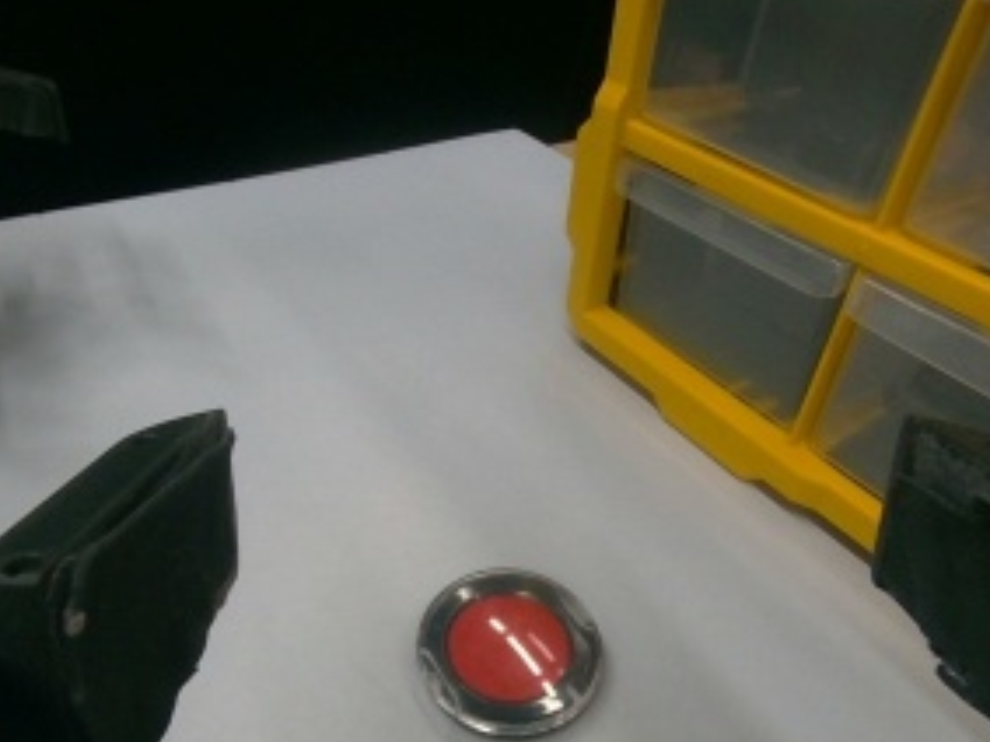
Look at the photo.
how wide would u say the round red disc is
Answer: 4.0 centimetres
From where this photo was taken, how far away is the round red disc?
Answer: 25.5 centimetres
